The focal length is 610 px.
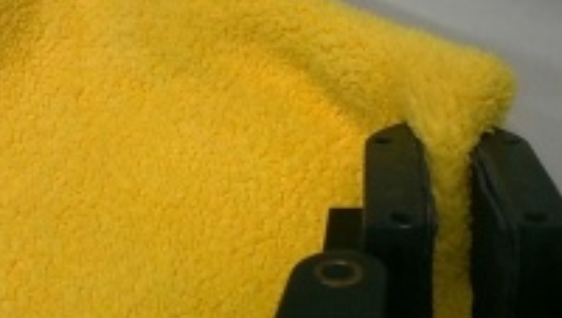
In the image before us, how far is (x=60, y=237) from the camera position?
12.7cm

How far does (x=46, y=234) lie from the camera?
0.128m

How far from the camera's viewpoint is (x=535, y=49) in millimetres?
129

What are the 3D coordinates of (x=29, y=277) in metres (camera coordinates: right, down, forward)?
(-0.046, 0.022, 0.124)

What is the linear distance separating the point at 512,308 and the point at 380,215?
0.063ft

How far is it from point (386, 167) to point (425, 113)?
0.016 m

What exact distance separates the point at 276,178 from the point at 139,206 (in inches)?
1.14

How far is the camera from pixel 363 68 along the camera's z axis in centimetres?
10.5

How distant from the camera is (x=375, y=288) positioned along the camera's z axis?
64 millimetres

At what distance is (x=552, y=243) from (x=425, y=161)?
25mm

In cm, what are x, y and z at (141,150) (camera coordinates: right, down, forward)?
(-2.8, -0.2, 13.1)

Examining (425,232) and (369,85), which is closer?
(425,232)

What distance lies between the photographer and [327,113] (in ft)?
0.372

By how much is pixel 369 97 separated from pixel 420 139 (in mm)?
15

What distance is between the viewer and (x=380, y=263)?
0.223 ft

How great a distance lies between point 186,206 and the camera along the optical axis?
0.119 m

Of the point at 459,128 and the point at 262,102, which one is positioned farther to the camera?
the point at 262,102

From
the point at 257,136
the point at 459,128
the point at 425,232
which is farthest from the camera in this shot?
the point at 257,136

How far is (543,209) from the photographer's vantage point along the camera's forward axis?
7.0cm

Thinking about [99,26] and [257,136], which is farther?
[99,26]

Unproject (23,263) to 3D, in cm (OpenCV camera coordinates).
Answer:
(-4.8, 2.0, 12.6)

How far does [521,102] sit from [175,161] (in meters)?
0.073

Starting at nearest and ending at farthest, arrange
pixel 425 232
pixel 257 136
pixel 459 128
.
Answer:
pixel 425 232, pixel 459 128, pixel 257 136
